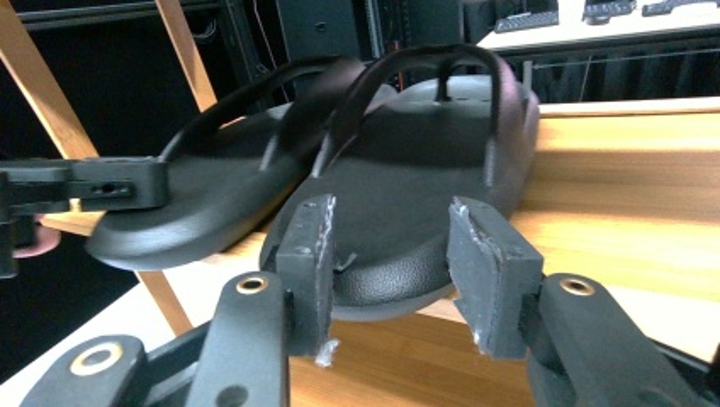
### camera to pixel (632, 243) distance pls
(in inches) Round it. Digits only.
6

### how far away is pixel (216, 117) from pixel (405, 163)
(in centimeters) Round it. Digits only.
15

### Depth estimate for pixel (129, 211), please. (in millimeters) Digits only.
188

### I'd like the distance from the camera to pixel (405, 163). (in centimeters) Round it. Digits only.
19

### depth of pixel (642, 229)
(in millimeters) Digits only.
146

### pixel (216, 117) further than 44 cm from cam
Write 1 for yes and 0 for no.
0

